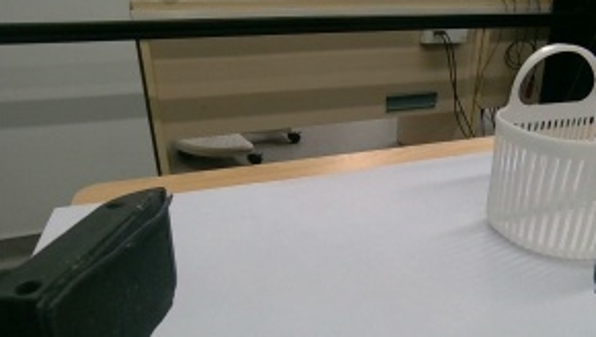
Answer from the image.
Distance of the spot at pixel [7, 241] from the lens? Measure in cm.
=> 142.2
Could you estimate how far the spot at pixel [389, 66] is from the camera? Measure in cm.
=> 154.2
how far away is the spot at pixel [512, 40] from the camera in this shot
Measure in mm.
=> 1609
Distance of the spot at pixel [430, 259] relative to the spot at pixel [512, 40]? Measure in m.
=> 1.572
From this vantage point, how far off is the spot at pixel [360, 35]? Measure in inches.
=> 57.7
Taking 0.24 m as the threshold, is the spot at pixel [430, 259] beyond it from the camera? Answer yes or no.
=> Yes
